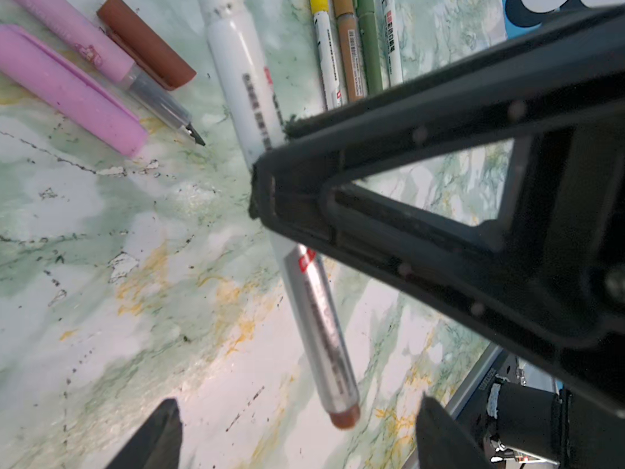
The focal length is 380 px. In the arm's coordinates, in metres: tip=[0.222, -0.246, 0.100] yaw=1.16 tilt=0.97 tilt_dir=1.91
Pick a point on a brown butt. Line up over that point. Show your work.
Brown butt: pixel (344, 417)
Where the gripper would land: (136, 355)
Offset right in the image ≈ 0.017 m
Offset up in the image ≈ -0.004 m
Image right, in the arm's axes = (cos(yaw), sin(yaw)) = (cos(1.16), sin(1.16)) = (0.399, 0.917)
Image up, in the arm's axes = (-sin(yaw), cos(yaw)) = (-0.917, 0.399)
Move = offset right × image right + offset up × image up = 0.017 × (0.399, 0.917) + (-0.004) × (-0.917, 0.399) = (0.010, 0.014) m
New position = tip + move = (0.222, -0.246) + (0.010, 0.014) = (0.232, -0.232) m
Distance to move = √(0.010² + 0.014²) = 0.017 m
Lined up already (within 0.02 m)? 0.017 < 0.02, so yes
